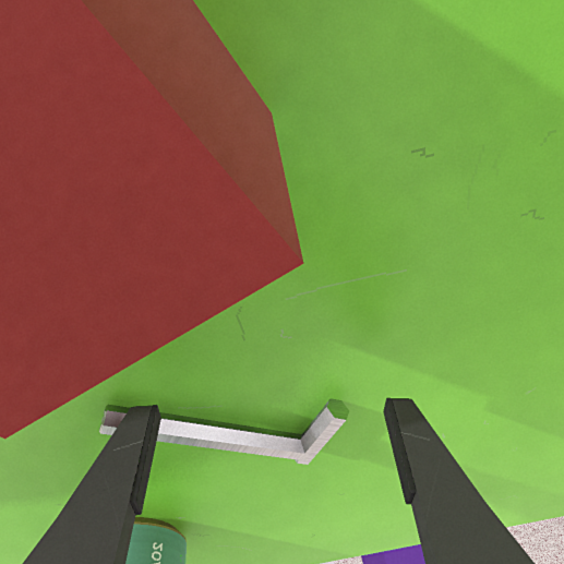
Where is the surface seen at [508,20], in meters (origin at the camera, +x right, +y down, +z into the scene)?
(0.045, -0.052, 0.090)

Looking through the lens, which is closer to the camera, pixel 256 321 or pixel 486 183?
pixel 486 183

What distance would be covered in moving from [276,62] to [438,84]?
1.37 inches

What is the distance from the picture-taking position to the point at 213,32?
0.278 feet

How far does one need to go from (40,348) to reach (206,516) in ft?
0.61

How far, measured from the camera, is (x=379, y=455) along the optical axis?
19.6 centimetres

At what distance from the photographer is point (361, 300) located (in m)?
0.14

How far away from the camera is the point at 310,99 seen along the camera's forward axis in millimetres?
96

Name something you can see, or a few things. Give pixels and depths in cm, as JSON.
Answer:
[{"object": "block", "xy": [116, 187], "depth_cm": 4.8}, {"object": "hex key", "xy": [242, 433], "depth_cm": 16.5}]

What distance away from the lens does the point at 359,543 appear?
25.9 centimetres

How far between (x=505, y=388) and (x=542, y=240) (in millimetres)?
71

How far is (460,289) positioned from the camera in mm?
136

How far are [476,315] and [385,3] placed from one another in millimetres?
96

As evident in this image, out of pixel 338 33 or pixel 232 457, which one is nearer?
pixel 338 33

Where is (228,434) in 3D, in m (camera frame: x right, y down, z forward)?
(-0.019, 0.055, 0.163)

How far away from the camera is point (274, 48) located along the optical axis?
0.293ft

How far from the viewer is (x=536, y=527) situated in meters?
2.06
